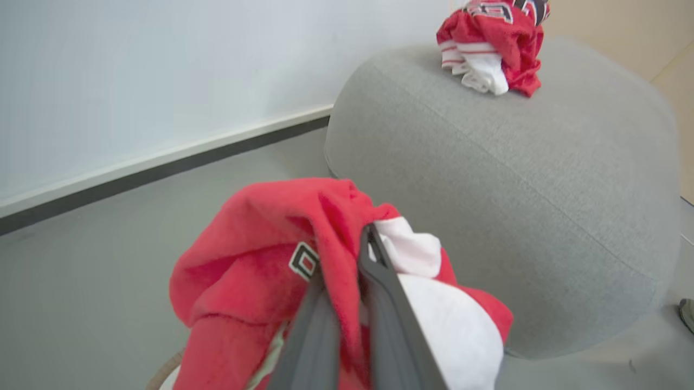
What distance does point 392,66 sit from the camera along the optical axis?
0.417 m

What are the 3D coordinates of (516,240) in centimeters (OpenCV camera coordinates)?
(21.2, 4.2, 33.0)

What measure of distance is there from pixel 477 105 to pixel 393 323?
0.392 meters

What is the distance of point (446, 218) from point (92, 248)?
616 mm

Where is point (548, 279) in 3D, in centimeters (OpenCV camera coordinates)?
(24.7, 8.9, 31.9)

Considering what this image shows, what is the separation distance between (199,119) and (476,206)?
1.794 feet

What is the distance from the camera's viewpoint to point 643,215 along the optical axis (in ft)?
0.996

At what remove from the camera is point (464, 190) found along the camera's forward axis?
0.358 m

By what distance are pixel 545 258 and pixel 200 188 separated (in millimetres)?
641

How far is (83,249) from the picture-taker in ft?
1.480

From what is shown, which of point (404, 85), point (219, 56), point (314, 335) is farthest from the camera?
point (219, 56)

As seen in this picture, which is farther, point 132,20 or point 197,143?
point 197,143

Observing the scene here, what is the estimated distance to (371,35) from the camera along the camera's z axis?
0.685m

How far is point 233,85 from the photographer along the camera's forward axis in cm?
53.6

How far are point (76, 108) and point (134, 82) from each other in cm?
9.3

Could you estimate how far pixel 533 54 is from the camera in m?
0.380

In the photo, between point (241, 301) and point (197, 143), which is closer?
point (241, 301)

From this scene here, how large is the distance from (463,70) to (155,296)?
2.022 ft

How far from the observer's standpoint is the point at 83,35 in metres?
0.332

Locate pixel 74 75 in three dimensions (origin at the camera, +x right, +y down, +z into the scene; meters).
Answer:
(-0.397, -0.193, 0.354)

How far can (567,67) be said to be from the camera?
49.9 centimetres

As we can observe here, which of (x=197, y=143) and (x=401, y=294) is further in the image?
(x=197, y=143)

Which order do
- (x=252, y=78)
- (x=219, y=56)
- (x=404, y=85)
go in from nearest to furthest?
(x=404, y=85)
(x=219, y=56)
(x=252, y=78)
